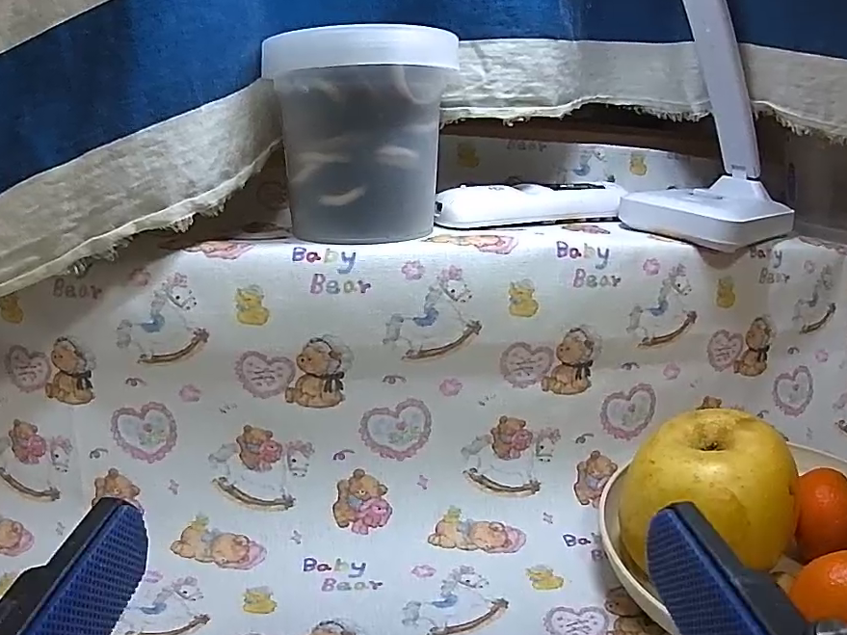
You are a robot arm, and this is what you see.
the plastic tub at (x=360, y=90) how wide 0.079 m
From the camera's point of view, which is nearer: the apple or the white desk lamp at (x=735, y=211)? The apple
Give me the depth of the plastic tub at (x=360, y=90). 0.261 m
